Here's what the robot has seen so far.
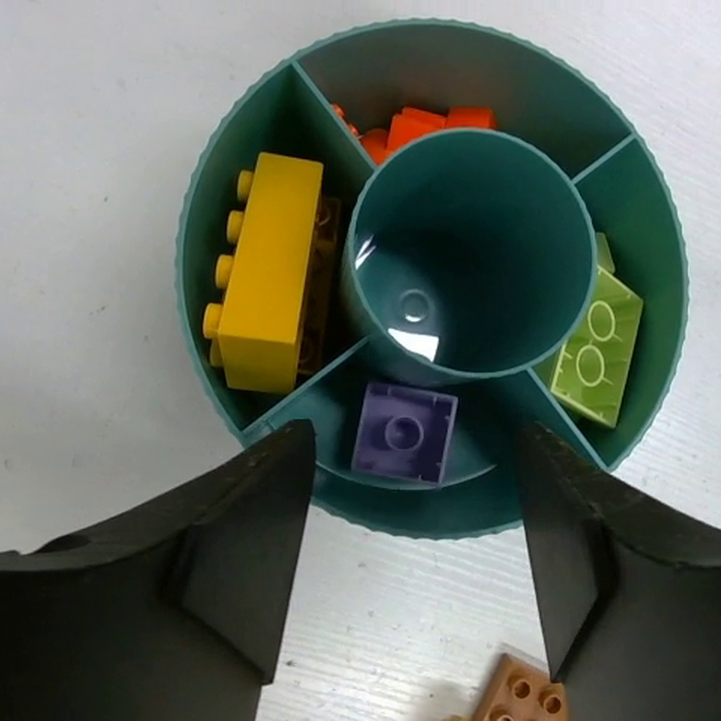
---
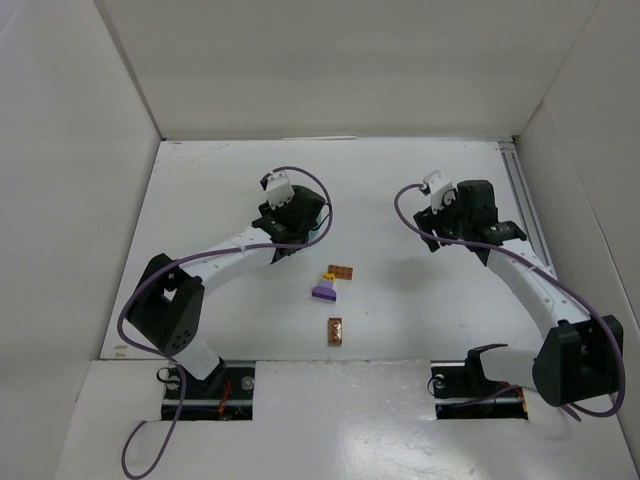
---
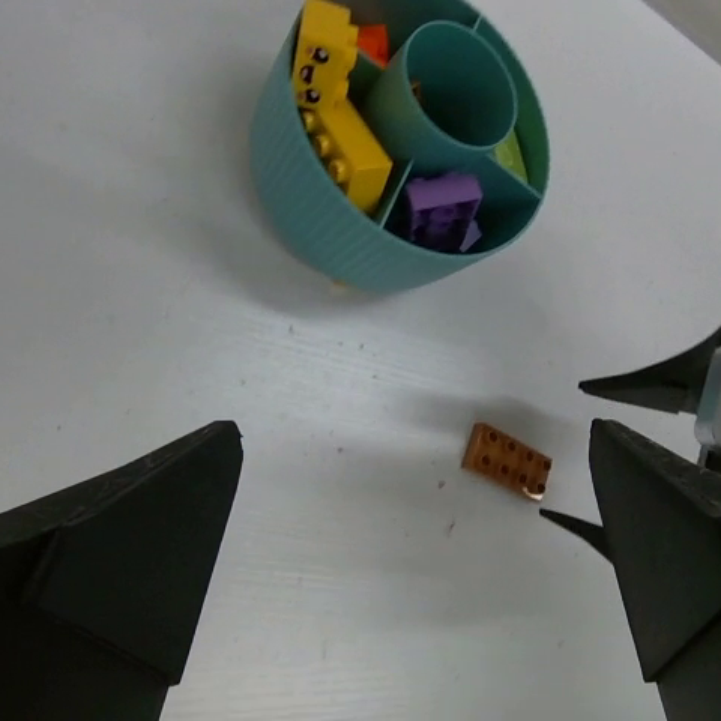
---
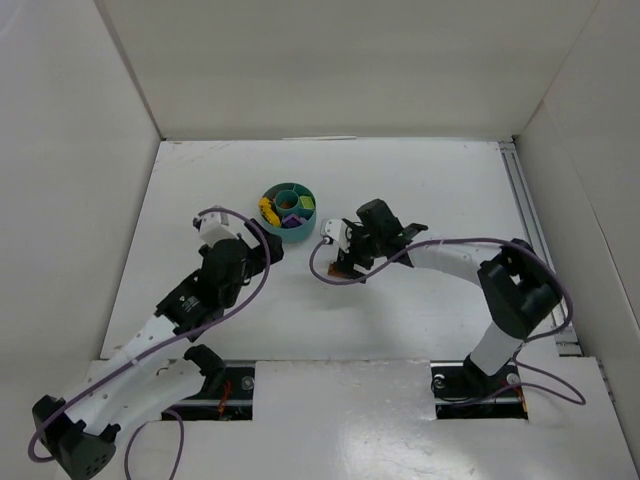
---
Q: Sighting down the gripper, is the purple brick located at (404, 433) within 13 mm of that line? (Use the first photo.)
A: No
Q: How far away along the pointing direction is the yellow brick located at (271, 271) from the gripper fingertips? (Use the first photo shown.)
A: Around 39 mm forward.
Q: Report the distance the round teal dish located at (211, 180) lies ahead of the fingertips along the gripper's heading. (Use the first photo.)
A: The round teal dish located at (211, 180): 60 mm.
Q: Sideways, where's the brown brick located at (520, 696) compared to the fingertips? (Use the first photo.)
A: Just about 43 mm to the right.
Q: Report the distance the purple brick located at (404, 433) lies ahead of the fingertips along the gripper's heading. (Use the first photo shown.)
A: 16 mm ahead.
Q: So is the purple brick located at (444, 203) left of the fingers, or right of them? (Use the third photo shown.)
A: Right, no doubt.
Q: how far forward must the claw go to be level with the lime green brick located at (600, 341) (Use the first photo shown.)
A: Around 44 mm to go.
